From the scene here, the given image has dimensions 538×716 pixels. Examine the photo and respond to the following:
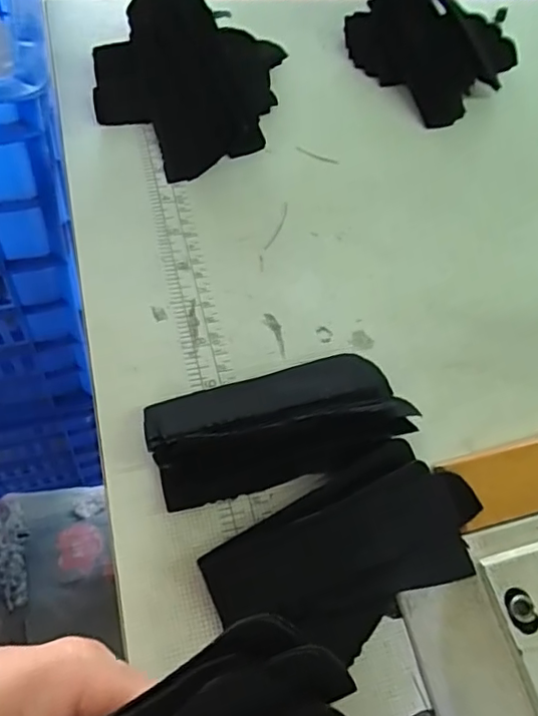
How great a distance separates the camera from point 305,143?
39.6 cm

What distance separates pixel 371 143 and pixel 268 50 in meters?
0.105

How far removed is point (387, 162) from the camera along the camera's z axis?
402mm

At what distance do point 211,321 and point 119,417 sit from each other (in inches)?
2.80

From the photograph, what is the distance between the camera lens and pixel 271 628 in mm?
140

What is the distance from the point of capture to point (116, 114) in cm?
37.7

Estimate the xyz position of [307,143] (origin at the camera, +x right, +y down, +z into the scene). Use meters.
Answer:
(0.026, -0.144, 0.396)

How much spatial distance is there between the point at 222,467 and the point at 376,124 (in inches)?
11.25

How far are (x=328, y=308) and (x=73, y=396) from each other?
41.2cm

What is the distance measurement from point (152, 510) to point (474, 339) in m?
0.199

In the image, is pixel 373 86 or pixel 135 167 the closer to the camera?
pixel 135 167

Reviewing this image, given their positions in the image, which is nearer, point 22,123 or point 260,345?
point 260,345

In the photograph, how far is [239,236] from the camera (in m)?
0.345

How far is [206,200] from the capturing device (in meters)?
0.362

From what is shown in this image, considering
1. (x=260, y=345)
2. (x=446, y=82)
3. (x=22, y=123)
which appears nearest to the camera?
(x=260, y=345)

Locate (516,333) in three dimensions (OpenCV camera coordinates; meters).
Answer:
(0.142, -0.014, 0.343)

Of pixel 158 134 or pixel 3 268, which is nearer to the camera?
pixel 158 134

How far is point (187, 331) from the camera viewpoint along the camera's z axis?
31.2 cm

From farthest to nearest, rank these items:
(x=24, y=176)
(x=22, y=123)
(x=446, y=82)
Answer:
1. (x=446, y=82)
2. (x=24, y=176)
3. (x=22, y=123)

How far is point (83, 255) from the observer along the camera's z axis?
13.16 inches

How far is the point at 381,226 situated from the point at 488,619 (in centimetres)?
22.7

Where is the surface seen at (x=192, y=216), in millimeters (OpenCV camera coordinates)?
(-46, -85, 353)

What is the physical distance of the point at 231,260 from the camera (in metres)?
0.337
